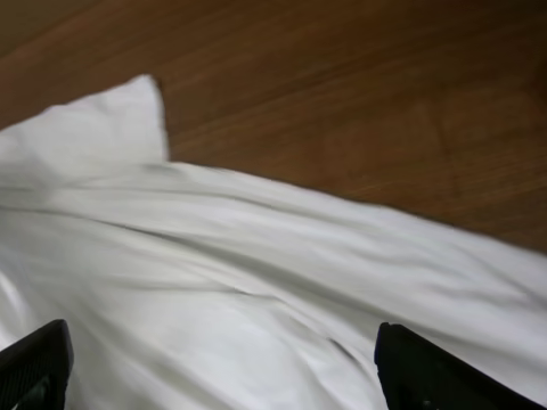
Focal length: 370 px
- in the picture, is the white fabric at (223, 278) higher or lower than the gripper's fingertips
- higher
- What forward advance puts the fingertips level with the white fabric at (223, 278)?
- about 22.3 cm
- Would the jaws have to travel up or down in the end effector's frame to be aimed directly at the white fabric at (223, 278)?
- down
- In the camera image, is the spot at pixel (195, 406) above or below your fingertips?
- below
